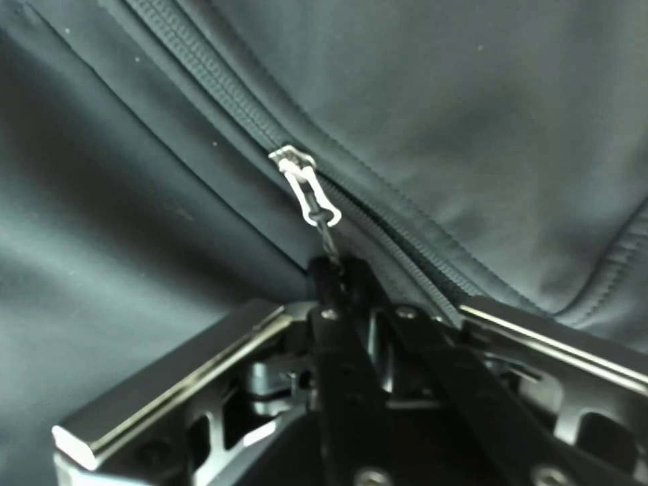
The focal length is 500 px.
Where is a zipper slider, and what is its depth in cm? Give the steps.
Pixel: (298, 164)
Edges: (284, 146), (330, 226)
Span in the image = √((330 − 284)² + (226 − 146)²) = 92 px
Real span ≈ 3.2 cm
Distance = focal length × real span / span in the image = 500 × 3.2 / 92 = 17.4 cm
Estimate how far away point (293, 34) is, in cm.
15.2
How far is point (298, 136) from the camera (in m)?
0.16
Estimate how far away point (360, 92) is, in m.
0.16
